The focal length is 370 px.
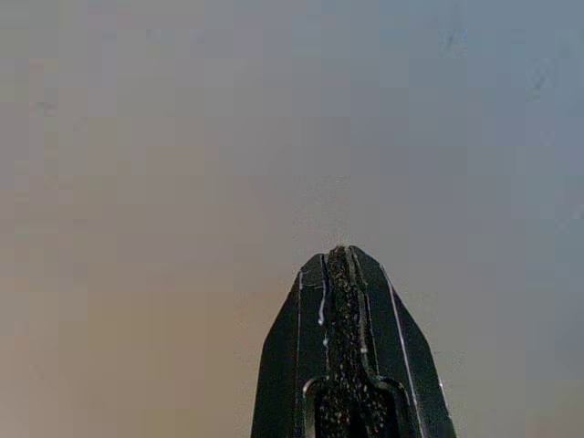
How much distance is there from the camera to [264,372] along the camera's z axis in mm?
71

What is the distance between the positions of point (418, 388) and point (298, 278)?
0.04 metres

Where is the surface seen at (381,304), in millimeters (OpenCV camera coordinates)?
(18, 17, 78)

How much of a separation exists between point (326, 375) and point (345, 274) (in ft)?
0.09

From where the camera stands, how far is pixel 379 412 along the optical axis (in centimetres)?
6.1

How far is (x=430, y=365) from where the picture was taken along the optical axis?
0.07 m

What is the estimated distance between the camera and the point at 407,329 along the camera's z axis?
2.89 inches

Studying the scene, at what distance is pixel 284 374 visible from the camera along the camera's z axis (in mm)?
68

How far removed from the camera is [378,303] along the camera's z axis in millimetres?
78

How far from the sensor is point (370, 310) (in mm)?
76

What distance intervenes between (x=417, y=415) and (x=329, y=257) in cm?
4.2

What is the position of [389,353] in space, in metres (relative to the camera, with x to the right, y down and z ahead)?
(0.017, 0.024, 0.068)

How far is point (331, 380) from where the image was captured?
6.6 centimetres

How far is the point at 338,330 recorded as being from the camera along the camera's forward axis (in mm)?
74

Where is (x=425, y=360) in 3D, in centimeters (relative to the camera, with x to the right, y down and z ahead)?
(2.4, 2.5, 6.8)
